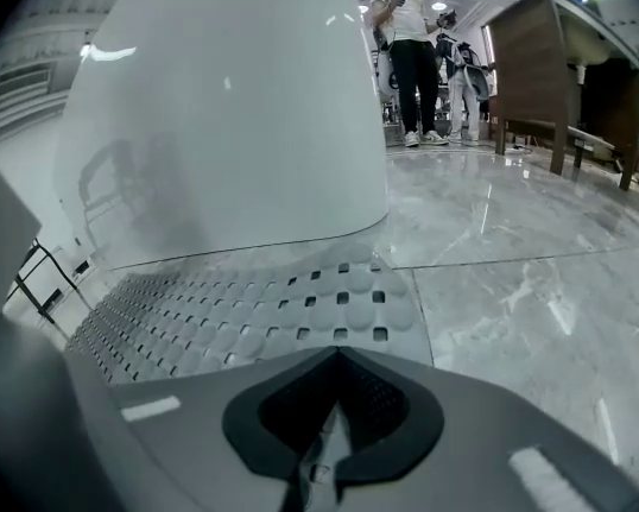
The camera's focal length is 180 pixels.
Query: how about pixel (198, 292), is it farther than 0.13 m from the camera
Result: yes
